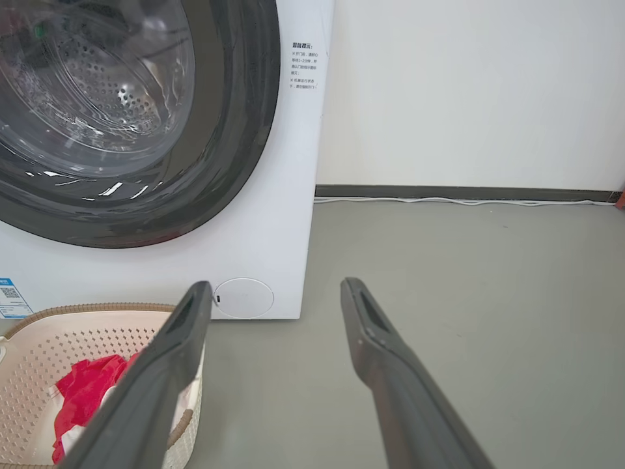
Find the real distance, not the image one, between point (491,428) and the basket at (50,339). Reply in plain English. Close to 0.715 meters.
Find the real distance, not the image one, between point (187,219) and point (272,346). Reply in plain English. Close to 0.294 meters.
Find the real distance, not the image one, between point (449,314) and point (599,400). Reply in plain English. Close to 0.261 meters.
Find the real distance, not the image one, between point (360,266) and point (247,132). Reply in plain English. Close to 0.460 meters.
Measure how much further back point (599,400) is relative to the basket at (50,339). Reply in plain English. 0.092 meters farther.
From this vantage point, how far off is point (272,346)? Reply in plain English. I'd say 0.598 meters.
